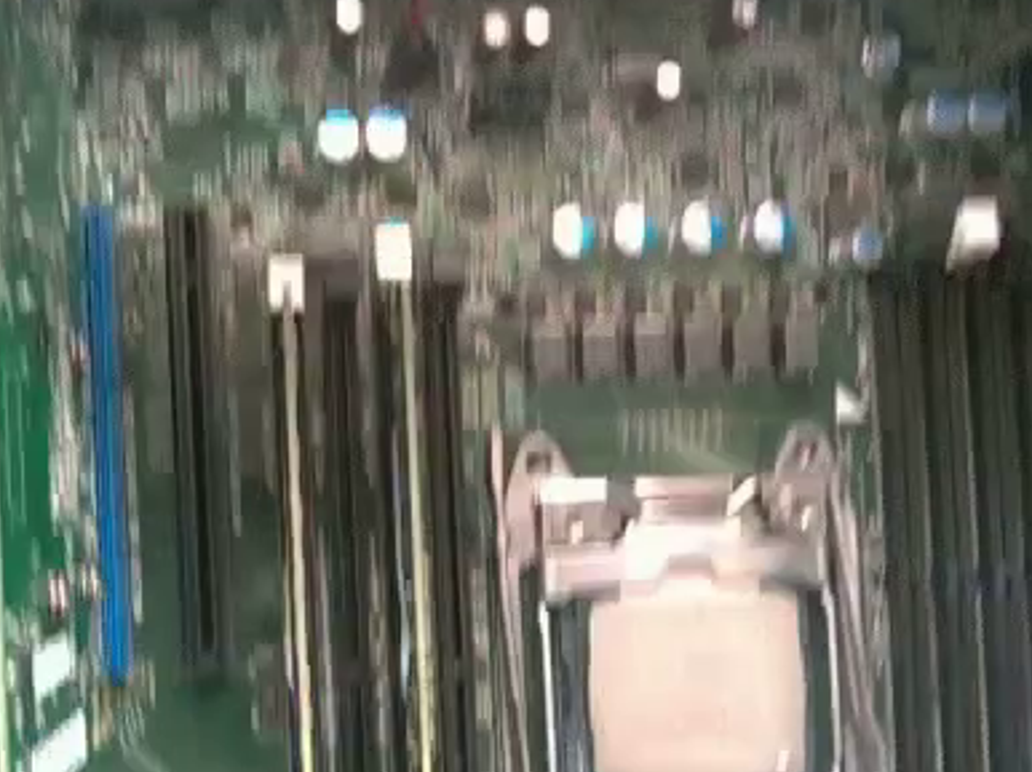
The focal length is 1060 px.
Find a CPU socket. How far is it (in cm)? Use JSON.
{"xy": [688, 690], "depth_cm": 21.0}
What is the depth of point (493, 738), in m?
0.212
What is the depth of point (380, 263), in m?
0.197
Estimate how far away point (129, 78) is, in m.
0.213
